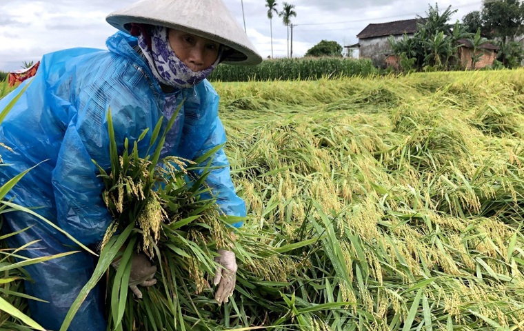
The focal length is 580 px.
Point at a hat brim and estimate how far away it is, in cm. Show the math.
Pixel: (231, 55)
Opposite edges: (109, 14), (261, 58)
Size in pixels = √((261 - 109)² + (58 - 14)²) = 158 px
True size ≈ 45.9 cm
Depth = focal length × true size / size in pixels = 580 × 45.9 / 158 = 168.5 cm
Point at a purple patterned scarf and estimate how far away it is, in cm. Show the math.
Pixel: (169, 60)
Opposite edges: (138, 35), (197, 83)
Size in pixels = √((197 - 138)² + (83 - 35)²) = 76 px
True size ≈ 22.0 cm
Depth = focal length × true size / size in pixels = 580 × 22.0 / 76 = 167.9 cm
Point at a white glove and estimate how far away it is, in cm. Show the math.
Pixel: (225, 275)
Opposite edges: (220, 304), (227, 250)
Size in pixels = √((227 - 220)² + (304 - 250)²) = 54 px
True size ≈ 15.9 cm
Depth = focal length × true size / size in pixels = 580 × 15.9 / 54 = 170.8 cm
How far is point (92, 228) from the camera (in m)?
1.66
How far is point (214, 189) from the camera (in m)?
1.72
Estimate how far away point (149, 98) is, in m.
1.68
